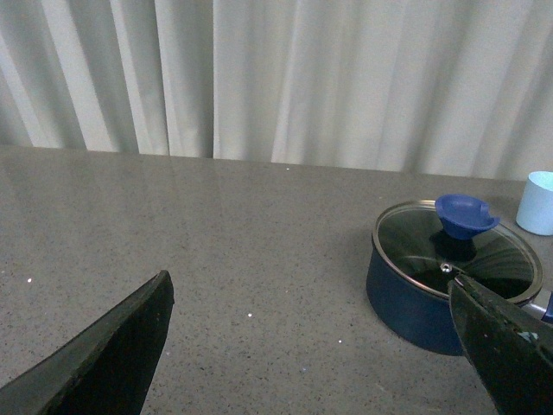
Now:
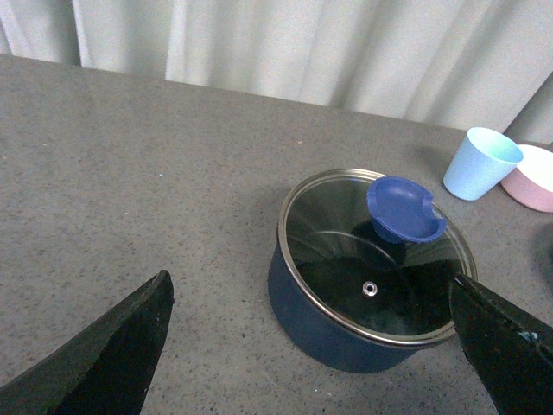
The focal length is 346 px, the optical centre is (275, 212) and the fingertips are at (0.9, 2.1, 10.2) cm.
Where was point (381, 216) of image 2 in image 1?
[447, 215]
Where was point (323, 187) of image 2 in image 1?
[403, 215]
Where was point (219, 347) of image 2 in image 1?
[334, 331]
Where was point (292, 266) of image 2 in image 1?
[383, 258]
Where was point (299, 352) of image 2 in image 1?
[397, 338]
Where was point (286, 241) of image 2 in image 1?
[379, 243]
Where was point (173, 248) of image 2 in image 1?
[291, 268]
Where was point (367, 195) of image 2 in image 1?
[436, 206]
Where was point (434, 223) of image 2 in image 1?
[490, 220]
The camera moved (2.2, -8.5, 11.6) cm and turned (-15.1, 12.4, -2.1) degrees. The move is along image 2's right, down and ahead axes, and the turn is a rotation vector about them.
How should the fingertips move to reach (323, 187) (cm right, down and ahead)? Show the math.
In image 1: (403, 215)
Lens distortion: small
With the camera's turn undone = (403, 215) rotated by (15.1, -12.4, 2.1) degrees = (327, 127)
Disparity in y = 127 - 187 = -60 px
Pixels from centre = 127 - 212 = -85 px
Depth = (focal length × move down - pixels from centre × move ahead) / disparity = (346 × (-8.5) - (-85) × 11.6) / (-60) = (-2941 - (-986)) / (-60) = -1955 / (-60) = 32.6 cm
Right of the camera = (x - centre x) × depth / focal length = (323 - 275) × 32.6 / 346 = 4.5 cm
Down from the camera = (y - centre y) × depth / focal length = (187 - 212) × 32.6 / 346 = -2.4 cm
Offset = (right, down, depth) - fingertips = (4.5, -2.4, 32.6) - (0.9, 2.1, 10.2) = (3.6, -4.5, 22.4) cm
Between the fingers? no
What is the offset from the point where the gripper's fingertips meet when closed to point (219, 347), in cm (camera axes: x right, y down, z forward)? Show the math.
In image 1: (334, 331)
Lens distortion: small
With the camera's turn undone = (334, 331) rotated by (15.1, -12.4, 2.1) degrees = (255, 235)
Disparity in y = 235 - 347 = -112 px
Pixels from centre = 235 - 212 = 23 px
Depth = (focal length × move down - pixels from centre × move ahead) / disparity = (346 × (-8.5) - 23 × 11.6) / (-112) = (-2941 - 266.8) / (-112) = -3207.8 / (-112) = 28.6 cm
Right of the camera = (x - centre x) × depth / focal length = (219 - 275) × 28.6 / 346 = -4.6 cm
Down from the camera = (y - centre y) × depth / focal length = (347 - 212) × 28.6 / 346 = 11.2 cm
Offset = (right, down, depth) - fingertips = (-4.6, 11.2, 28.6) - (0.9, 2.1, 10.2) = (-5.5, 9.1, 18.4) cm
Between the fingers? no
